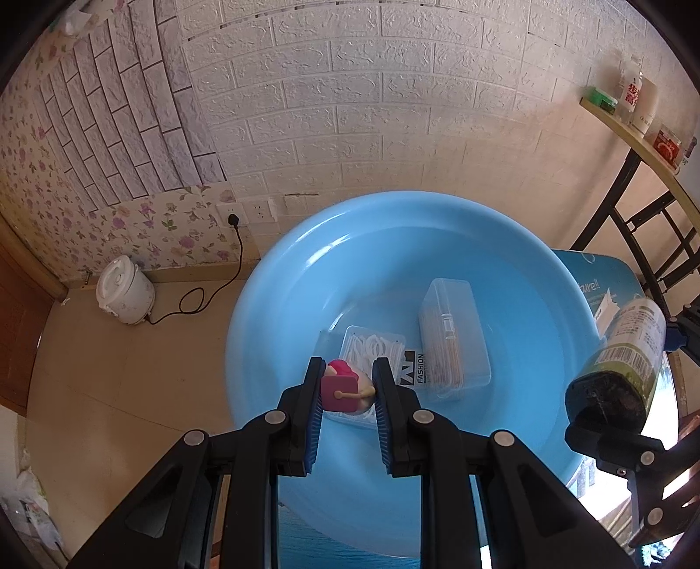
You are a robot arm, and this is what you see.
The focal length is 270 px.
Pixel <520, 249> sits 19.0 cm from the camera.
Of pixel <197, 264> and pixel <240, 318>, the one sitting further away is pixel <197, 264>.
Between pixel <441, 265> and pixel <415, 479>, the one closer to the camera is pixel <415, 479>.
Between pixel <357, 516> and pixel <271, 103>, the nearer to the camera turns out to be pixel <357, 516>.
The real-world distance between pixel <271, 103> and pixel <415, 479> is approximately 63.9 cm.
